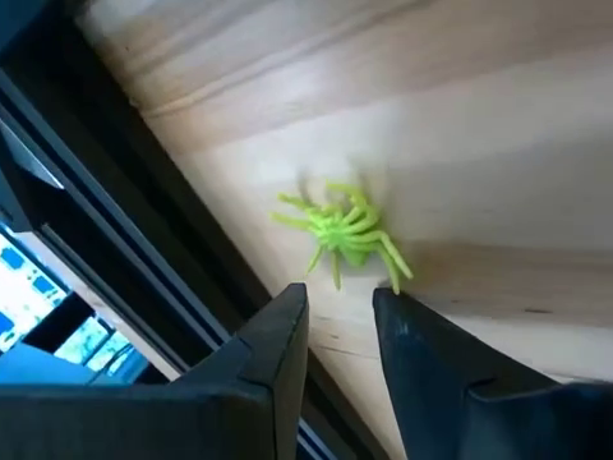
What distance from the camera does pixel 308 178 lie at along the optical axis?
0.282 feet

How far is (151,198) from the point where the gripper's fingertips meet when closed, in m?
0.059

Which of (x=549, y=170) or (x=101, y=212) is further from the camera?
(x=101, y=212)

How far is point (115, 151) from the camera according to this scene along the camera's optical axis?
0.102 m

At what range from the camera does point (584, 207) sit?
0.061m

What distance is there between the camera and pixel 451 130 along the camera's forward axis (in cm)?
6.3

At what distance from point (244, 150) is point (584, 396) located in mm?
73

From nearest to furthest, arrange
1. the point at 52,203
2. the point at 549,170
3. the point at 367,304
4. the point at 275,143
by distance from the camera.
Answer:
the point at 549,170, the point at 275,143, the point at 367,304, the point at 52,203

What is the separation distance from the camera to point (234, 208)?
108mm

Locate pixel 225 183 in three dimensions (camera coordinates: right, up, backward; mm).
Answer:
(-20, 11, -102)

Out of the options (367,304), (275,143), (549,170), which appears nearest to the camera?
(549,170)

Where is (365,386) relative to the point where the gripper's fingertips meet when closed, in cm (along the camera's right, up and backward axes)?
(1.0, -3.6, -3.7)

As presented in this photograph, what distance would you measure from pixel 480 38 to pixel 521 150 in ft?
0.057

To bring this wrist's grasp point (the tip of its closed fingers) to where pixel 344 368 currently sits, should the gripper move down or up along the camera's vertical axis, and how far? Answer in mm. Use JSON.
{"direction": "down", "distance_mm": 29}

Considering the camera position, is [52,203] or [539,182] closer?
[539,182]

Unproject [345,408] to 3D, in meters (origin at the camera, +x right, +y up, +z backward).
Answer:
(0.016, -0.074, -0.170)

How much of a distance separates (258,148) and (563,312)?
0.068 meters

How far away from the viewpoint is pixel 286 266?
113 mm

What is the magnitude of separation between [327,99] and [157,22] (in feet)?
0.117

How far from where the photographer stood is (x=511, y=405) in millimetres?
49

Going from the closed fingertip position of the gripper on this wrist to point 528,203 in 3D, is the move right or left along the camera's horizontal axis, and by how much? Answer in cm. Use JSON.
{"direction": "right", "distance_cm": 2.4}

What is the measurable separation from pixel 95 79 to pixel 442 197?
0.080m

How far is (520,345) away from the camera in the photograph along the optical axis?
9.0 centimetres

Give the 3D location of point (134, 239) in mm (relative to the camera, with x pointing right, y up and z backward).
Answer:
(-47, -3, -112)

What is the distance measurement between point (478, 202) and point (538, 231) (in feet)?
0.035

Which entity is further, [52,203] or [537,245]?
[52,203]

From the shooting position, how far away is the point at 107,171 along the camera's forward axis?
10.1 centimetres
